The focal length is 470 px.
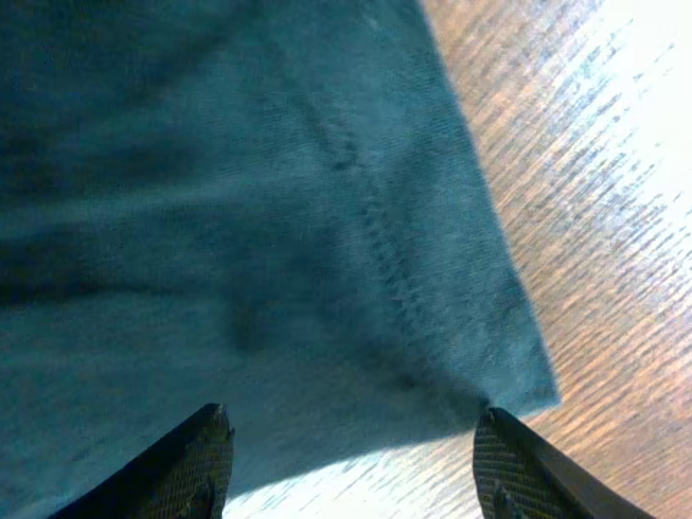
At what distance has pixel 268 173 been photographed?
0.094m

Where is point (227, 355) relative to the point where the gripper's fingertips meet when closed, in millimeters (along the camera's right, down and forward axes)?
(-29, -12, 15)

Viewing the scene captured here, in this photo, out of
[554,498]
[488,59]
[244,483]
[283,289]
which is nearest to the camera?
[554,498]

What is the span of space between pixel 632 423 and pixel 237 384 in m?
0.097

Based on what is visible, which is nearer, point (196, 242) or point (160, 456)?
point (160, 456)

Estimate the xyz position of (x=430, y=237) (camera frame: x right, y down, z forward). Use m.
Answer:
(0.017, -0.005, 0.096)

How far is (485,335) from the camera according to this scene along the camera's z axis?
0.345 feet

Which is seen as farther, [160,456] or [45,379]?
[45,379]

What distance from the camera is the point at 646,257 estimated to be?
3.71 inches

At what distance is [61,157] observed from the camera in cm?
9.5

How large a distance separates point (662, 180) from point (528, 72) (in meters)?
0.034

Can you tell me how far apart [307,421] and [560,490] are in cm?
7.2

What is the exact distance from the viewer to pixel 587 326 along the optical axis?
0.102 metres

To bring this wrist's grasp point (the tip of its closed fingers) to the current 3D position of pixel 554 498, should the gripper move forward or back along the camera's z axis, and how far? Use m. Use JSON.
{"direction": "back", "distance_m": 0.034}

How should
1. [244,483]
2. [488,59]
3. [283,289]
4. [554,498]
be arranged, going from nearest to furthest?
[554,498] → [488,59] → [283,289] → [244,483]

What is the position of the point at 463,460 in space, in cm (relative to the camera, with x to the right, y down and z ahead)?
(3.1, 5.3, 12.2)

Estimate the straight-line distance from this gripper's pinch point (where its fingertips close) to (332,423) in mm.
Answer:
26

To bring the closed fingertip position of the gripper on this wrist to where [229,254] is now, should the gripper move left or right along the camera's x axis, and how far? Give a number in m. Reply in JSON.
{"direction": "left", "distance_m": 0.026}

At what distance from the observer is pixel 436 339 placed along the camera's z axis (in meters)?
0.107

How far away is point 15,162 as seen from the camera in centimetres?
9.6

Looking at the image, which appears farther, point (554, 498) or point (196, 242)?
point (196, 242)

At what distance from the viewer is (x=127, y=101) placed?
0.089 m

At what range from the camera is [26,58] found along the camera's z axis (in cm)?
8.8

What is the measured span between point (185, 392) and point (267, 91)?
0.245ft

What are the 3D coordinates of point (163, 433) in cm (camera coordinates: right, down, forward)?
(-4.7, 4.5, 12.2)

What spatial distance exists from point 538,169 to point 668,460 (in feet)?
0.280

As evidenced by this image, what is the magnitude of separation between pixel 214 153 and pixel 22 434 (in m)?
0.096
